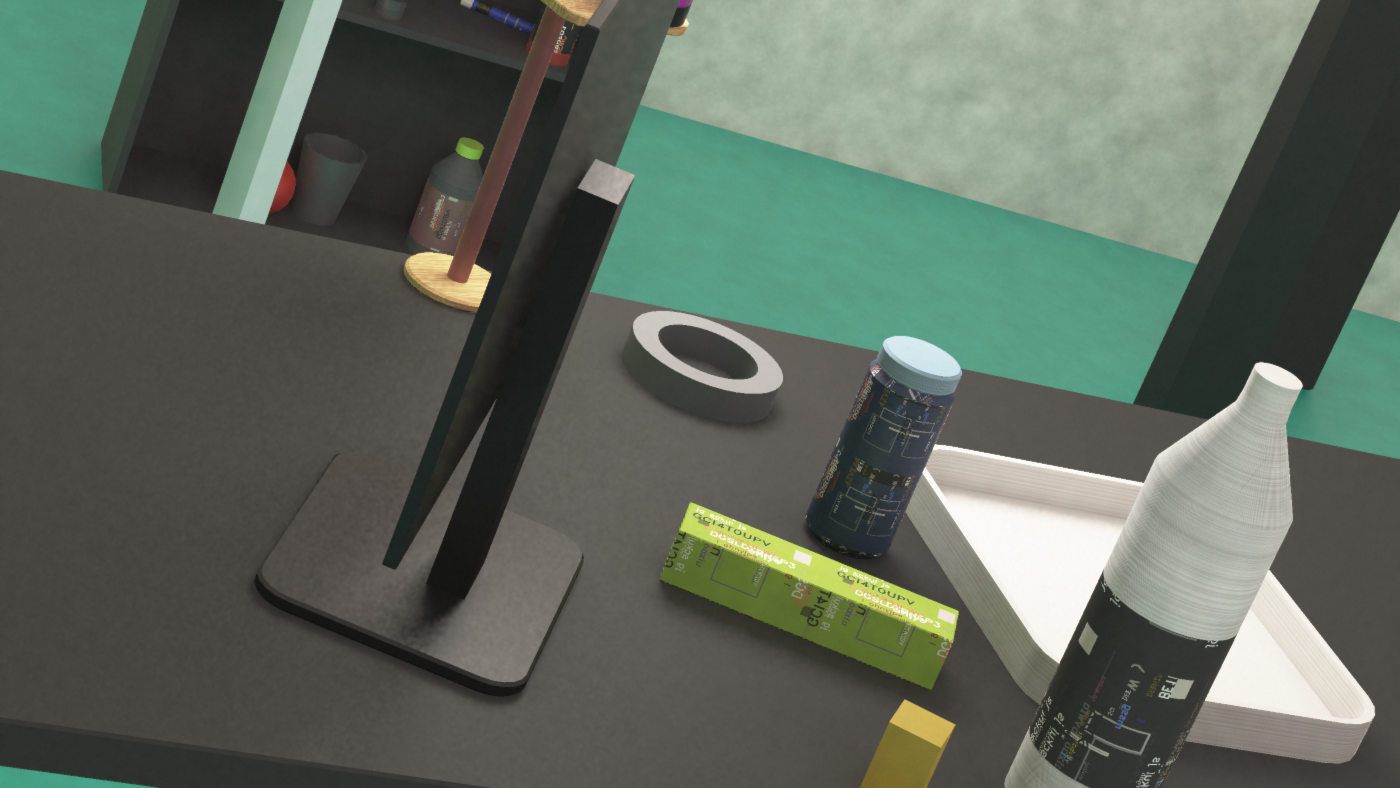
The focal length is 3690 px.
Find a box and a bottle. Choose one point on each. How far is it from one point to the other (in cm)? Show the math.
Box: pixel (810, 596), depth ≈ 232.1 cm
Bottle: pixel (1168, 600), depth ≈ 215.4 cm
Gap across the image ≈ 20.4 cm
Depth gap = 232.1 - 215.4 = 16.7 cm
Total distance = √(gap across the image² + depth gap²) = √(20.4² + 16.7²) = 26.4 cm
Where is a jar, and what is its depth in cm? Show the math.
Location: (883, 447)
Opposite edges: (837, 552), (929, 343)
Size in the image = √((929 - 837)² + (552 - 343)²) = 228 px
True size ≈ 15.3 cm
Depth = focal length · true size / size in the image = 3690 · 15.3 / 228 = 247.6 cm
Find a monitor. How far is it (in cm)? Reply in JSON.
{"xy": [484, 555], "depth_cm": 221.3}
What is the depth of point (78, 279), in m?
2.413
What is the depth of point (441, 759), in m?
2.044
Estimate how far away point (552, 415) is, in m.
2.492
